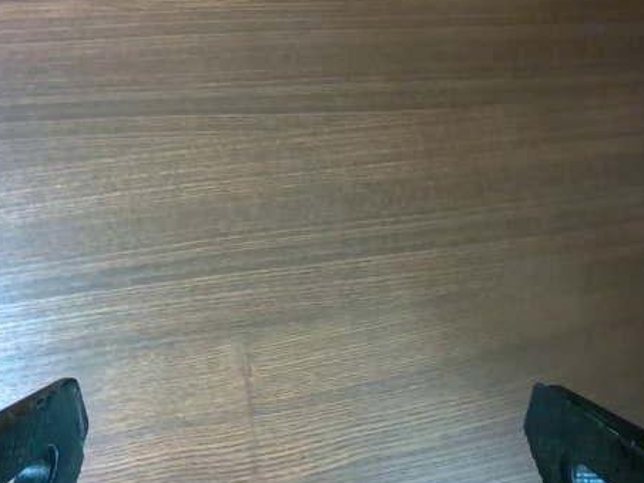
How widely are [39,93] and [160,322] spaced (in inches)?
7.65

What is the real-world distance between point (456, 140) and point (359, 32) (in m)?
0.125

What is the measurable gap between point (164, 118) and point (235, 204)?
8.6 centimetres

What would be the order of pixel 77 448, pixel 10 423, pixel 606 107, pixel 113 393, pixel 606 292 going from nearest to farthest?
pixel 10 423 < pixel 77 448 < pixel 113 393 < pixel 606 292 < pixel 606 107

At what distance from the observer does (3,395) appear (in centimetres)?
29.5

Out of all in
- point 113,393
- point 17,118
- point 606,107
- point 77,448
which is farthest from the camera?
point 606,107

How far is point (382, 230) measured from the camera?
1.181 ft

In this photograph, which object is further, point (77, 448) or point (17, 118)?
point (17, 118)

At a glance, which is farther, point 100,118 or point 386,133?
point 386,133

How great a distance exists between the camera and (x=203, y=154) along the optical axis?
348mm

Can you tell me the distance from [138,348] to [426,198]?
241mm

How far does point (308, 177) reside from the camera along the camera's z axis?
359 mm

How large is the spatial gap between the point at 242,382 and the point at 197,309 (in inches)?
2.35

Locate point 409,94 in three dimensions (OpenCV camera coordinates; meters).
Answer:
(0.074, -0.124, 0.389)

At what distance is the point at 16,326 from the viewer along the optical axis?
0.304 metres

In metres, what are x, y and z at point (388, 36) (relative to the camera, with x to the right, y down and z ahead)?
(0.058, -0.178, 0.397)

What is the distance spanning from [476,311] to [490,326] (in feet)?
0.053

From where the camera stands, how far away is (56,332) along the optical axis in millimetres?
307

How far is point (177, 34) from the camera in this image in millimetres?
365

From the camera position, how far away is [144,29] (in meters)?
0.362

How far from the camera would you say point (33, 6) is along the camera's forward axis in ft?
1.149

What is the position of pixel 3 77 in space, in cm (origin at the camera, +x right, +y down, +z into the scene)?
(-23.6, -12.2, 33.5)

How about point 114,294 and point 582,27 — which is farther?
point 582,27
